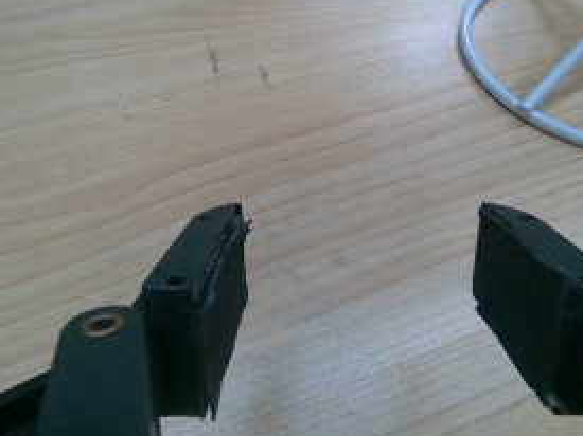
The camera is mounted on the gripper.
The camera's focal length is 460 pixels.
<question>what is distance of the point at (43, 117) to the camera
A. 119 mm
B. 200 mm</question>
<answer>B. 200 mm</answer>
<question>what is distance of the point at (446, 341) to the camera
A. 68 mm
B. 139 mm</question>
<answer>B. 139 mm</answer>
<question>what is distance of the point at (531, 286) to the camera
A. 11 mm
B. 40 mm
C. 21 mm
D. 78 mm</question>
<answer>D. 78 mm</answer>
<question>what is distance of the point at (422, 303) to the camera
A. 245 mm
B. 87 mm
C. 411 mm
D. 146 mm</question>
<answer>D. 146 mm</answer>
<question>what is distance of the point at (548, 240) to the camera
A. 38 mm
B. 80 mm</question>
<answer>B. 80 mm</answer>
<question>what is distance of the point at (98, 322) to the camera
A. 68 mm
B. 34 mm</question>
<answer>A. 68 mm</answer>
